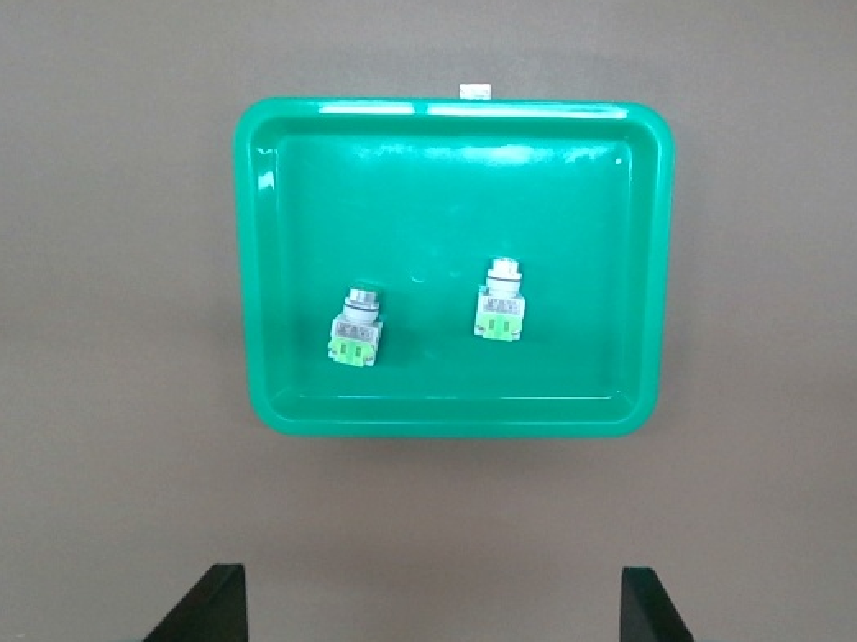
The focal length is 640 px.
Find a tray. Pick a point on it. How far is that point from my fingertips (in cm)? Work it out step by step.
Where the fingertips would meet: at (436, 581), depth ≈ 16.4 cm
Tray: at (396, 197), depth ≈ 51.1 cm
Ahead = object depth - fingertip depth = 51.1 - 16.4 = 34.7 cm
Right of the fingertips ≈ -5.4 cm
Down from the fingertips ≈ -17.7 cm
Total distance = √(ahead² + right² + down²) = √(34.7² + (-5.4)² + (-17.7)²) = 39.3 cm
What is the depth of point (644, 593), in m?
0.133
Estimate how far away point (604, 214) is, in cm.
51.7
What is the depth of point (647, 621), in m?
0.125
